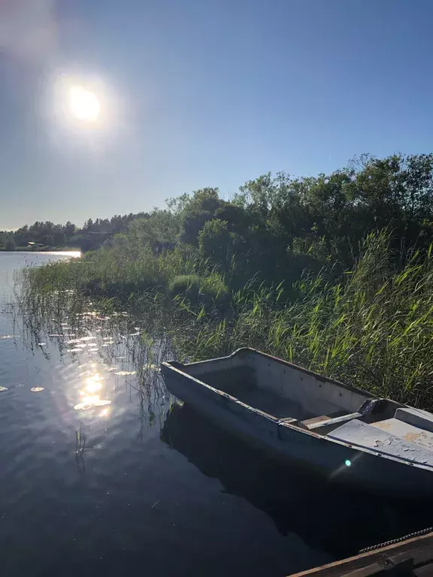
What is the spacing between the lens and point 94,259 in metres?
20.4

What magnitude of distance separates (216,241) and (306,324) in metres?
9.70

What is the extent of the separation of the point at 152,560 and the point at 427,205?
44.1 feet

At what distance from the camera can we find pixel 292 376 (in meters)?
5.62

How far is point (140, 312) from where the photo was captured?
12.1 metres

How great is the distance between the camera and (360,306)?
659 cm

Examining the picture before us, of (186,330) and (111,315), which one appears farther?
(111,315)

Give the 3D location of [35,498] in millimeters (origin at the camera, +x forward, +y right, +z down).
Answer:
(4086, -1712, 1989)

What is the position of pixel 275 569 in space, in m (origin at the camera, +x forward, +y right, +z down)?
(3.22, 0.44, 2.10)

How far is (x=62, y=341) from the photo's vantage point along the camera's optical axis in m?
9.86

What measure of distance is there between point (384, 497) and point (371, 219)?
11.7 metres

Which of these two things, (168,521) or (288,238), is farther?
(288,238)

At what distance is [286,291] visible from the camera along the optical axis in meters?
13.0

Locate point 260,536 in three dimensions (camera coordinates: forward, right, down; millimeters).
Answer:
(3584, 365, 2057)

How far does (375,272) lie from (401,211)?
7344 mm

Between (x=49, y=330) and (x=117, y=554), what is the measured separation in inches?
324

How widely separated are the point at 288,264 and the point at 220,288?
121 inches

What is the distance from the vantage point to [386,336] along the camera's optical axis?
593 cm

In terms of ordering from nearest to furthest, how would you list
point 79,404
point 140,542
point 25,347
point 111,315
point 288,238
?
point 140,542
point 79,404
point 25,347
point 111,315
point 288,238

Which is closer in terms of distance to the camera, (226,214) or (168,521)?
(168,521)

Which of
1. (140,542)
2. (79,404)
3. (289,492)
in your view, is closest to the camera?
(140,542)

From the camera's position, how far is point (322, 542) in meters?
3.52

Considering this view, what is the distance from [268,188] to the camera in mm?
17609
